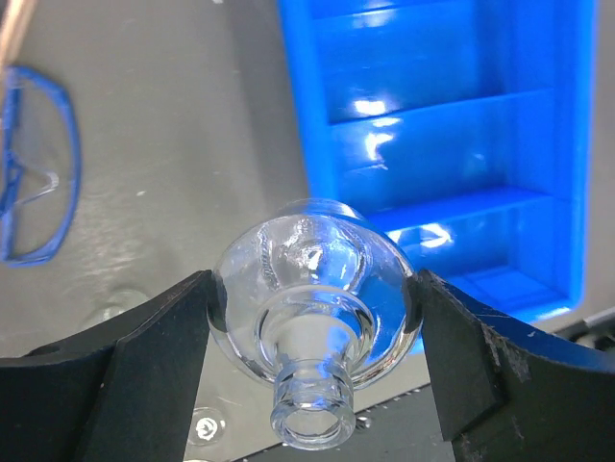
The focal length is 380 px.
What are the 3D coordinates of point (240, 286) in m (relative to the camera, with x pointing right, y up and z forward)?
(-0.024, -0.018, 0.124)

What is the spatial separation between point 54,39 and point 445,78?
1.003 ft

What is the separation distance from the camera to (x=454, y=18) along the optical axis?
0.309 m

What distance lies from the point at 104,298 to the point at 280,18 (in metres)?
0.274

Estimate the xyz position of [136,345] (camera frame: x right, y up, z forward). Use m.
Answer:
(-0.040, -0.026, 0.085)

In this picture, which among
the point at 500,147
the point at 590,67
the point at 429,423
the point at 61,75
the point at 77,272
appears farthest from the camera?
the point at 429,423

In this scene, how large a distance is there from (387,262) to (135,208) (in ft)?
0.824

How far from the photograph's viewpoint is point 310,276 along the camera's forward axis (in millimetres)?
117

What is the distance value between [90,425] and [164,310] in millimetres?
35

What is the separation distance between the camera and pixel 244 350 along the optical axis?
4.87 inches

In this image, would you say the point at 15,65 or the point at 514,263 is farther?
the point at 514,263

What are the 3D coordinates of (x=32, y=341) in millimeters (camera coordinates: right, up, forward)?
(-242, -95, 321)

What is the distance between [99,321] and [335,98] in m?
0.280

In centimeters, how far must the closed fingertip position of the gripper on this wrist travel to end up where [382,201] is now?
20.5

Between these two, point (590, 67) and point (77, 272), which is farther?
point (77, 272)

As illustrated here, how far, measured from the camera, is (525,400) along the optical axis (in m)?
0.070

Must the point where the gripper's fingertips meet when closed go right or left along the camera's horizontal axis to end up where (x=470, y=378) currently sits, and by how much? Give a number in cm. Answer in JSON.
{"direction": "right", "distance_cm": 3.9}

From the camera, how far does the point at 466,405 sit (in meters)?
0.098

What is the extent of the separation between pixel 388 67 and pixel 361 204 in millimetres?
116

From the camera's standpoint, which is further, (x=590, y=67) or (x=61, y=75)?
(x=61, y=75)

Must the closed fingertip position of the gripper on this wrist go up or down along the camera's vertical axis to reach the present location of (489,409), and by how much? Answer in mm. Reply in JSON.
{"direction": "down", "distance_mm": 21}

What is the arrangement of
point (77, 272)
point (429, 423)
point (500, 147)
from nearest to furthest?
point (77, 272) < point (500, 147) < point (429, 423)

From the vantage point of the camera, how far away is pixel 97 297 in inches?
12.62

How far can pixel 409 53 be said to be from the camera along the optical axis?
31.0cm

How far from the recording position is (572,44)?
0.829 feet

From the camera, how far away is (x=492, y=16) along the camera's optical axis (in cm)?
31.4

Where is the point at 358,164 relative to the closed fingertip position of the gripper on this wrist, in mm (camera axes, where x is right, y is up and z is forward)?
(39, 78, 178)
